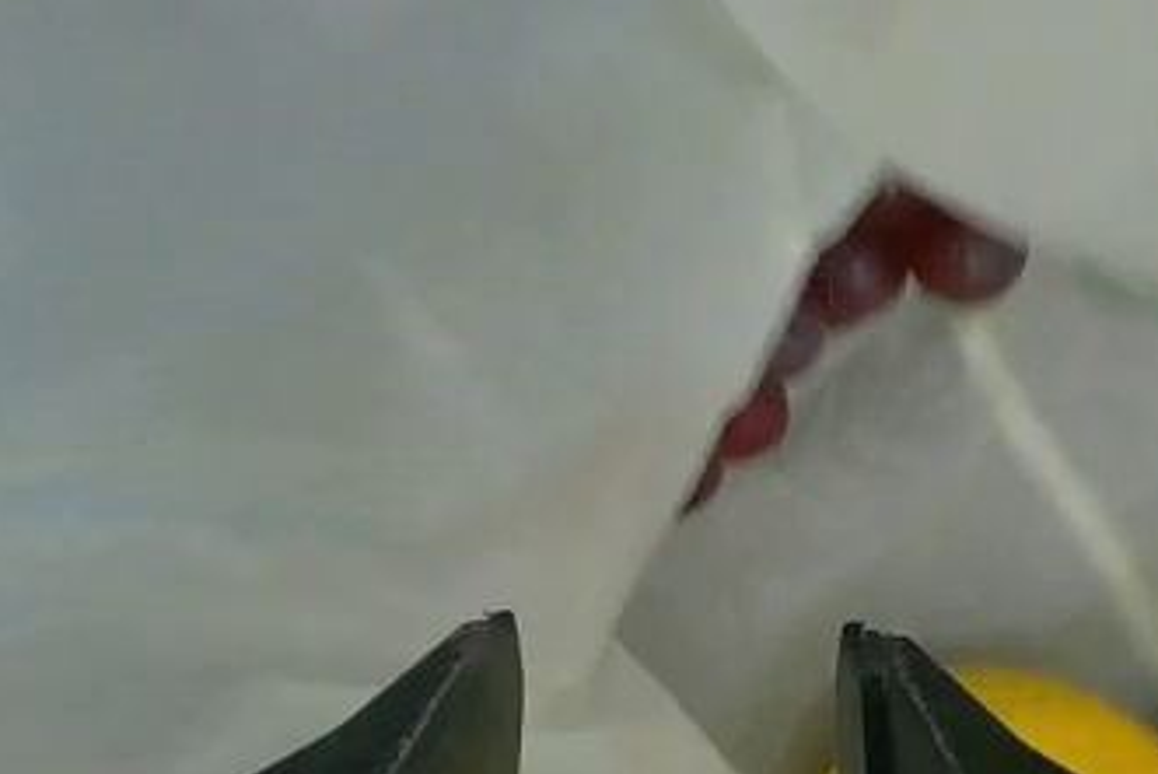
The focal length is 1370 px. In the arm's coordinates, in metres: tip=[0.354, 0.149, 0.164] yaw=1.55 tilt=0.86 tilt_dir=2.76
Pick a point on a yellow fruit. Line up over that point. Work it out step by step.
Yellow fruit: pixel (1068, 726)
Spot straight below the gripper: (444, 535)
Error right in the image ≈ 0.121 m
Error up in the image ≈ -0.039 m
Image right, in the arm's axes = (cos(yaw), sin(yaw)) = (cos(1.55), sin(1.55)) = (0.021, 1.000)
Image up, in the arm's axes = (-sin(yaw), cos(yaw)) = (-1.000, 0.021)
Move = error right · image right + error up · image up = 0.121 · (0.021, 1.000) + (-0.039) · (-1.000, 0.021) = (0.042, 0.120) m
Target = tip + move = (0.354, 0.149) + (0.042, 0.120) = (0.396, 0.269) m
Distance to move = √(0.042² + 0.120²) = 0.127 m
Lined up already (within 0.02 m)? 0.127 ≥ 0.02, so no
